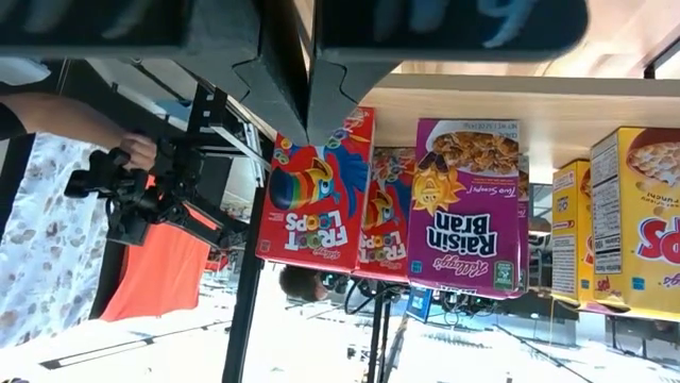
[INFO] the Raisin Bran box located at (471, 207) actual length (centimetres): 12.8
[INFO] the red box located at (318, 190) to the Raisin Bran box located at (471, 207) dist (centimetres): 11.2
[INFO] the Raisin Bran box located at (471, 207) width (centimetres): 7.4
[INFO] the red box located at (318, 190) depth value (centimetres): 25.7
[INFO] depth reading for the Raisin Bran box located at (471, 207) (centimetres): 24.9
